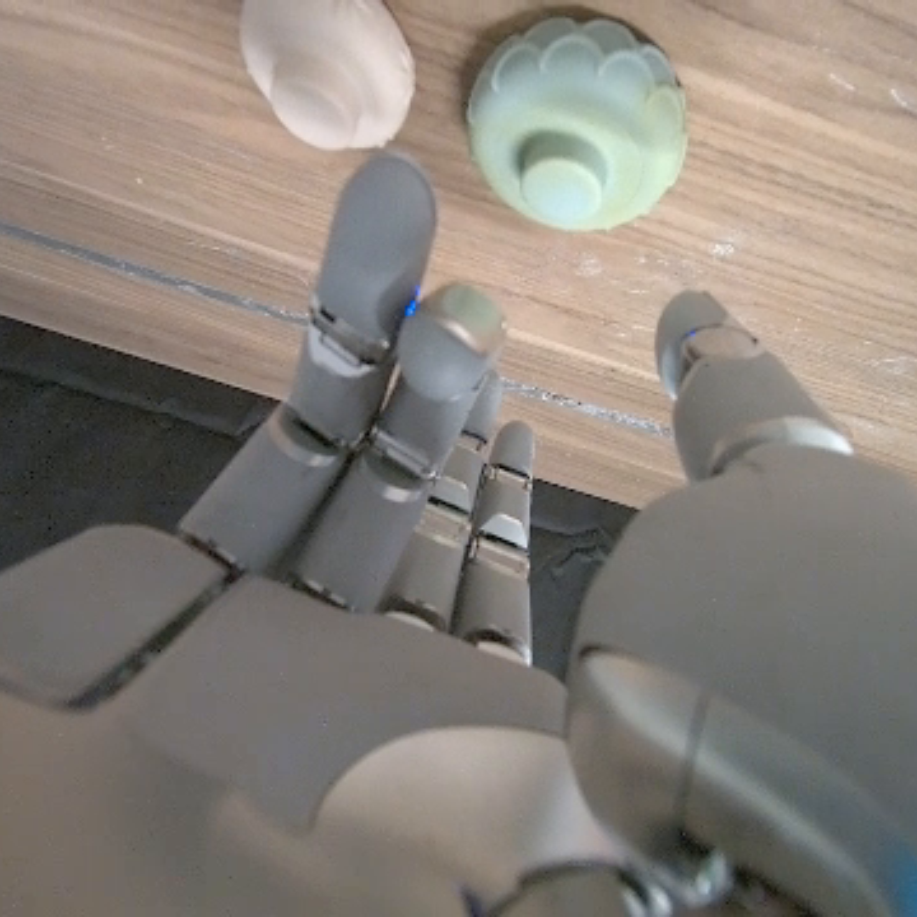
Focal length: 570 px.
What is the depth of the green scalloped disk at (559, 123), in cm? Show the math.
True size ≈ 6.0 cm
Edges: (467, 123), (686, 123)
Size in the image = 686 − 467 = 219 px
Depth = focal length × true size ÷ size in the image = 570 × 6.0 ÷ 219 = 15.6 cm
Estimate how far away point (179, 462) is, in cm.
60.5
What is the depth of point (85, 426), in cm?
60.4
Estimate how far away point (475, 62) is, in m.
0.165
